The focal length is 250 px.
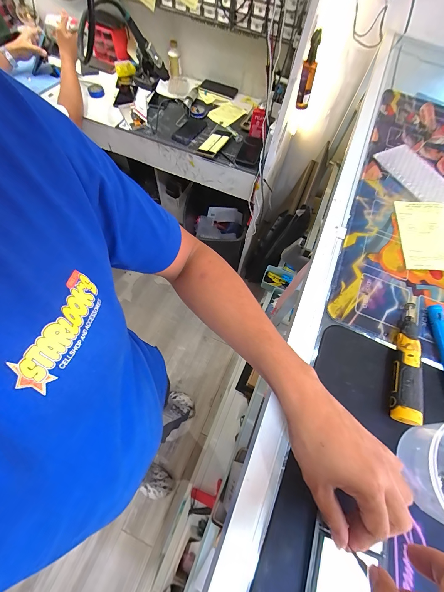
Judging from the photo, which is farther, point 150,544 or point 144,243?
point 150,544

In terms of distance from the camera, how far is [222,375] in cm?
133.8

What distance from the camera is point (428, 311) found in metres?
0.37

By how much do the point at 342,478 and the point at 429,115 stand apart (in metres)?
0.79

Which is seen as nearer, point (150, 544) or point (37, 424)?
point (37, 424)

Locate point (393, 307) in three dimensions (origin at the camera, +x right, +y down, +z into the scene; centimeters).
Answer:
(25.9, 1.7, 37.8)

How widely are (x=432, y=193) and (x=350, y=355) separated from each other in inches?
14.80

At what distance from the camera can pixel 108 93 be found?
969 mm

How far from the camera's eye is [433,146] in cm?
55.5

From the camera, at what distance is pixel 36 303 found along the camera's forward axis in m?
0.16

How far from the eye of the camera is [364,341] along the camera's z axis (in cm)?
35.4

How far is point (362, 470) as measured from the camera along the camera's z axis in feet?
0.72

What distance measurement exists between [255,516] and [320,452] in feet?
0.35

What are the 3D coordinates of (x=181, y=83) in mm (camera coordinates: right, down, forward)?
(-167, -875, 1026)

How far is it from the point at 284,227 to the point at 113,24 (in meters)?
0.99

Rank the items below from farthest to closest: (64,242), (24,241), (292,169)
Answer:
(292,169)
(64,242)
(24,241)

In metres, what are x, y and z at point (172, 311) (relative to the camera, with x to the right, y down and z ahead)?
(-0.294, 0.093, 1.479)

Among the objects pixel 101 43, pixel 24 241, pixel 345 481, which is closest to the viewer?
pixel 24 241

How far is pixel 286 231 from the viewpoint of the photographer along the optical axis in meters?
1.15

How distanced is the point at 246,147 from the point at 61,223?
0.91 m

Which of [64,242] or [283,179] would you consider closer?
[64,242]

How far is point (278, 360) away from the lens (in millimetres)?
281

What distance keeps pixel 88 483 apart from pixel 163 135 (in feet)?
3.39
